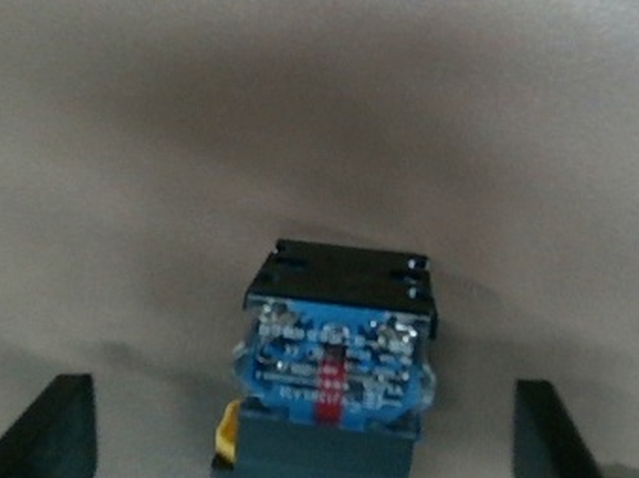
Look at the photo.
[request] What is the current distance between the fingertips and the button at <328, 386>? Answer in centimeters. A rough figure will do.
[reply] The fingertips are 4 centimeters from the button at <328, 386>.
